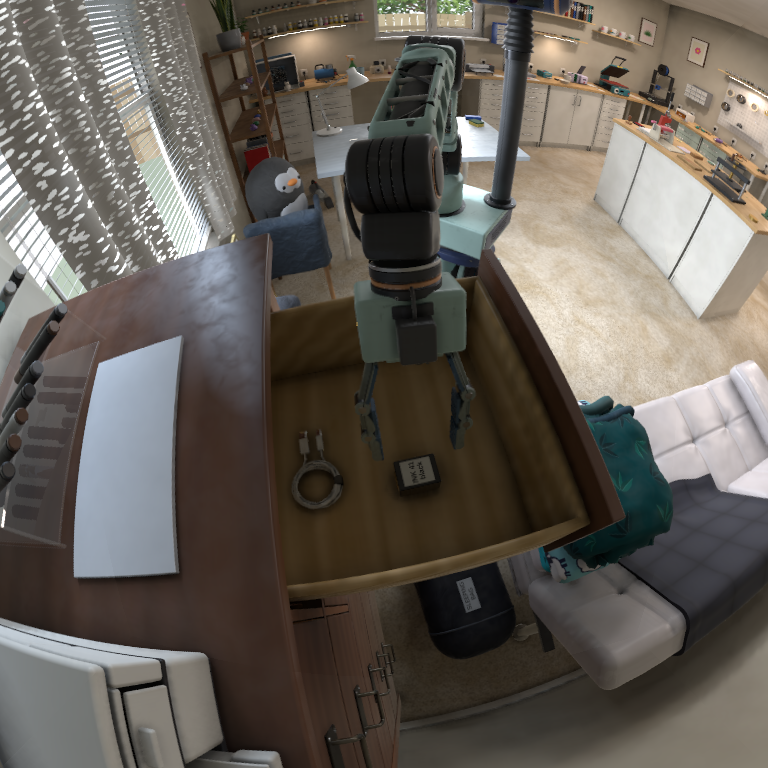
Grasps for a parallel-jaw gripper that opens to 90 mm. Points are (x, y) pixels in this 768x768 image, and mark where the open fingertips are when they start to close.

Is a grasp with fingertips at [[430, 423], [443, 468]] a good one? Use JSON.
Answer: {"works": false, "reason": "slips"}

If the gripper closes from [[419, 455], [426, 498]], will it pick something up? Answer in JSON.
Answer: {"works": true}

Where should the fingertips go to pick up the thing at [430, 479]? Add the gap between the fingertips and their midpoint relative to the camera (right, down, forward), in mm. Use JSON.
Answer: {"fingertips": [[385, 468], [448, 485]], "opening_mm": 90, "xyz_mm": [45, 127, 496]}

